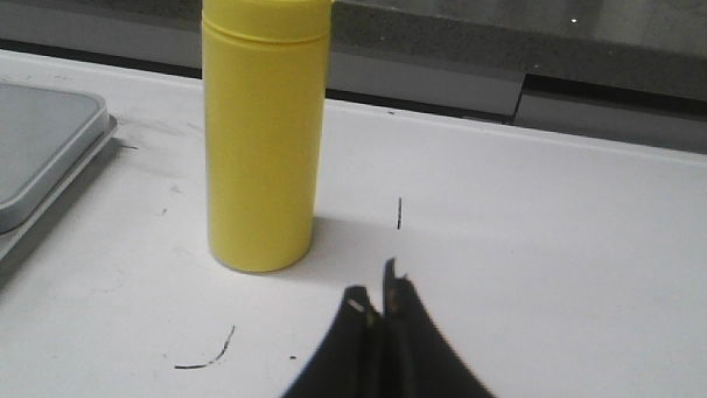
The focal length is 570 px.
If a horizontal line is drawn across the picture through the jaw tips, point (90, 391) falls below it.
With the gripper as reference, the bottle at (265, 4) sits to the left.
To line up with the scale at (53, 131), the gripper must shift left.
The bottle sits 10 inches from the camera.
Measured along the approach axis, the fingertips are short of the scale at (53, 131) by 10 inches.
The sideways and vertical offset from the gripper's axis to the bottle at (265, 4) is 2 inches to the left and 2 inches up.
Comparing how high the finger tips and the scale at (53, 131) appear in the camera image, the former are lower.
